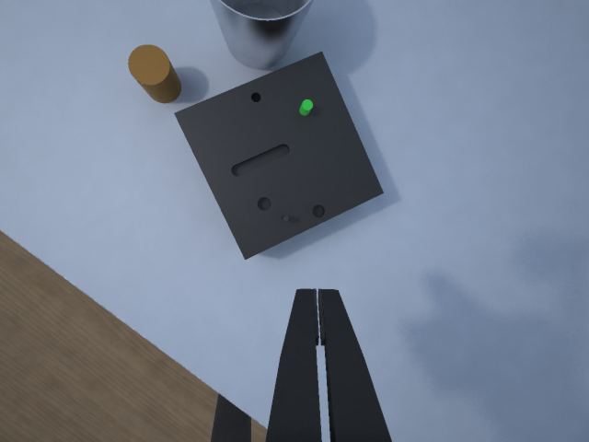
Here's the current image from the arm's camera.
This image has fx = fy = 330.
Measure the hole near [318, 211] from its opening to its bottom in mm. 8
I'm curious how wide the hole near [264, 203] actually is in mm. 12
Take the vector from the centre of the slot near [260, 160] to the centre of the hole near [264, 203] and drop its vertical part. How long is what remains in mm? 40
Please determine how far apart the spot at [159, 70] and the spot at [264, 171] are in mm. 130
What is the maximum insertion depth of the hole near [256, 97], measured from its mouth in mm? 14
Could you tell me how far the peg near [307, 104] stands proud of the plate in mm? 16
